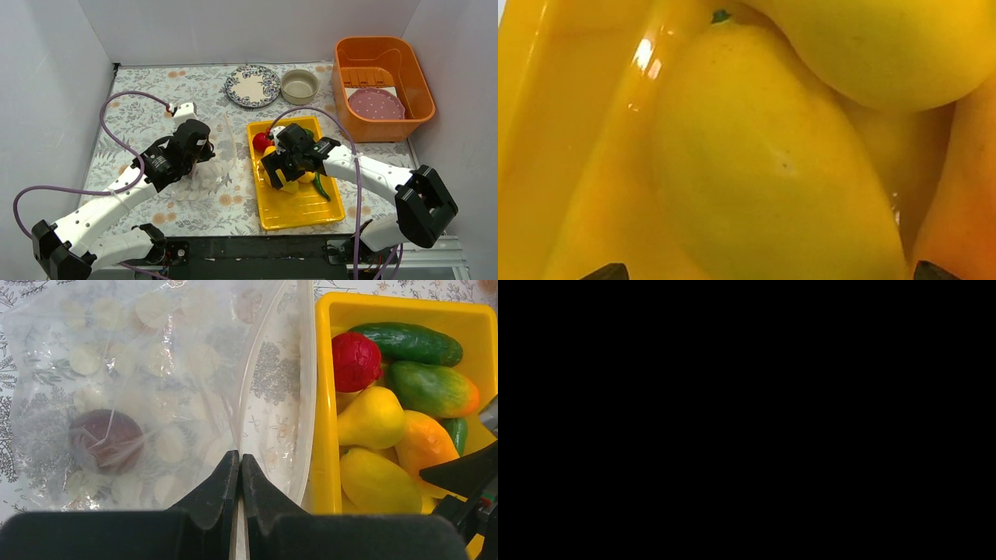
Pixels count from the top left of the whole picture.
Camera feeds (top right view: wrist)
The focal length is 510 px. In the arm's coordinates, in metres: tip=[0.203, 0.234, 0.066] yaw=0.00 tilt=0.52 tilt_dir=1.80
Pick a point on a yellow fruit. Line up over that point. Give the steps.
Yellow fruit: pixel (774, 190)
Spot straight below the gripper: (770, 274)
Gap right in the picture ≈ 0.002 m
Gap up in the picture ≈ 0.028 m
Picture right, in the arm's axes = (cos(yaw), sin(yaw)) = (cos(0.00), sin(0.00)) = (1.000, 0.000)
Picture up, in the arm's axes = (-sin(yaw), cos(yaw)) = (0.000, 1.000)
Move = gap right × picture right + gap up × picture up = 0.002 × (1.000, 0.000) + 0.028 × (0.000, 1.000) = (0.002, 0.028) m
New position = tip + move = (0.203, 0.234) + (0.002, 0.028) = (0.205, 0.262) m
Distance to move = √(0.002² + 0.028²) = 0.028 m
Lined up before moving (within 0.02 m)? 0.028 ≥ 0.02, so no
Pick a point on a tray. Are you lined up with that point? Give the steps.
Tray: pixel (515, 151)
Spot straight below the gripper: (770, 274)
Gap right in the picture ≈ -0.068 m
Gap up in the picture ≈ 0.037 m
Picture right, in the arm's axes = (cos(yaw), sin(yaw)) = (cos(0.00), sin(0.00)) = (1.000, 0.000)
Picture up, in the arm's axes = (-sin(yaw), cos(yaw)) = (0.000, 1.000)
Move = gap right × picture right + gap up × picture up = -0.068 × (1.000, 0.000) + 0.037 × (0.000, 1.000) = (-0.068, 0.037) m
New position = tip + move = (0.203, 0.234) + (-0.068, 0.037) = (0.135, 0.271) m
Distance to move = √((-0.068)² + 0.037²) = 0.077 m
Lined up (within 0.02 m)? 0.077 ≥ 0.02, so no
